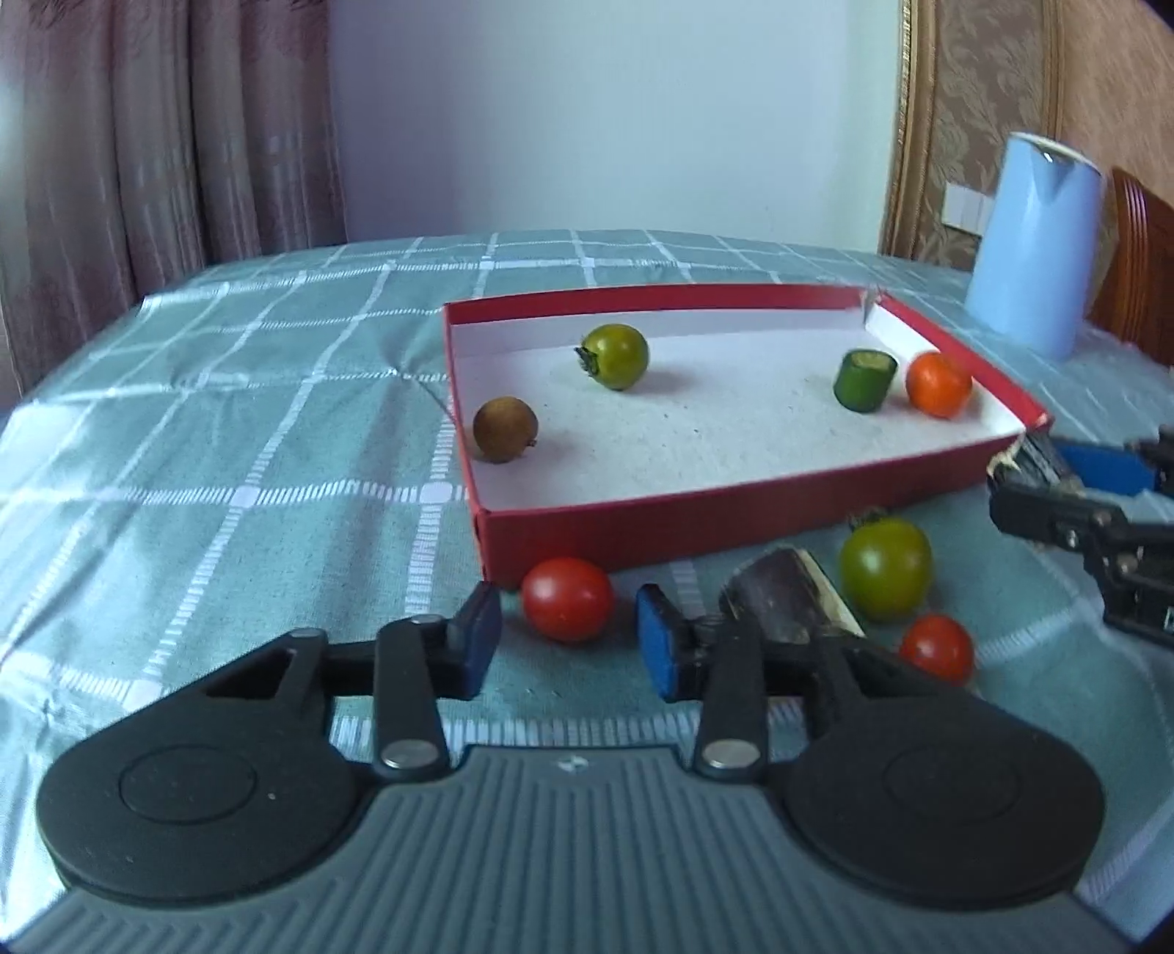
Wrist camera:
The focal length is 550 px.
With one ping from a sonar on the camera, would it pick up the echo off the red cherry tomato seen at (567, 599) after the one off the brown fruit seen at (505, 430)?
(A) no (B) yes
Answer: A
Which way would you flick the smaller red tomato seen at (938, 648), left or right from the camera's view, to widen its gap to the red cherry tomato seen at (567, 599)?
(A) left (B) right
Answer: B
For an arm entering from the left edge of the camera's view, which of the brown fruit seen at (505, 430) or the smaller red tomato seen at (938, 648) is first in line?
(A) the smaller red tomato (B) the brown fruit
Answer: B
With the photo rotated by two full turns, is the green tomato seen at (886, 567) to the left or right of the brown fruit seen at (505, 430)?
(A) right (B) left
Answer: A
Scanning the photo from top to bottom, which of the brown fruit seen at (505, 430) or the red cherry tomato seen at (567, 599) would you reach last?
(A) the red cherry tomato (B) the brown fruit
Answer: A
